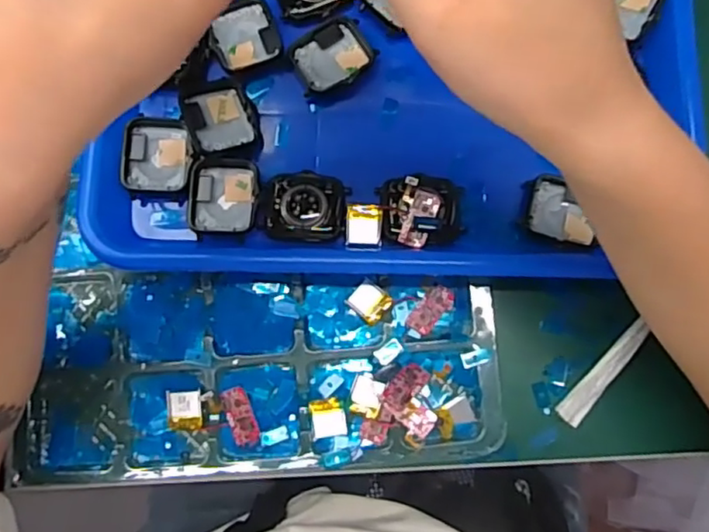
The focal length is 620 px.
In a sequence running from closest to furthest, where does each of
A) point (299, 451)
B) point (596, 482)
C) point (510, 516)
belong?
point (299, 451) < point (510, 516) < point (596, 482)

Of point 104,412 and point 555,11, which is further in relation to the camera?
point 104,412

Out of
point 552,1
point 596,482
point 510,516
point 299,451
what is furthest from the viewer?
point 596,482

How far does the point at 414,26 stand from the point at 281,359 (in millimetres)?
206

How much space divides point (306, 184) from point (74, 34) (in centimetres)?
19.3

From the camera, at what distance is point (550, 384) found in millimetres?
344

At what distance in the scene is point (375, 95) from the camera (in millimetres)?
352

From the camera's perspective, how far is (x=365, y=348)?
0.34 metres

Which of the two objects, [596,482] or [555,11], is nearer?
[555,11]

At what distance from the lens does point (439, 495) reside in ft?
1.51

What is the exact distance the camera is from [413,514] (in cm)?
44.5

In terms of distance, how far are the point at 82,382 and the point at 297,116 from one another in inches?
7.52

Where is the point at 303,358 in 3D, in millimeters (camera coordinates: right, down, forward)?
(-27, 50, 335)

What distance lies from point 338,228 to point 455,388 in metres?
0.11

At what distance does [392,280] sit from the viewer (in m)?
0.35

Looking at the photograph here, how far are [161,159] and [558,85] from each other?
0.23m

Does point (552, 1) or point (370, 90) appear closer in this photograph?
point (552, 1)

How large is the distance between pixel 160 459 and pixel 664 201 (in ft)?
0.91

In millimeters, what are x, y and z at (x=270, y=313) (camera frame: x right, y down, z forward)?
(-46, 26, 338)

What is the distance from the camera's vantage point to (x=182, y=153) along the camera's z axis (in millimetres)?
340

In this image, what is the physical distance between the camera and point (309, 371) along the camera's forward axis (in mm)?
340

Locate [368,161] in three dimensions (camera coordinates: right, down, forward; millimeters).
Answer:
(8, -59, 349)

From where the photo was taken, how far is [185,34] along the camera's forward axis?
15.8 cm
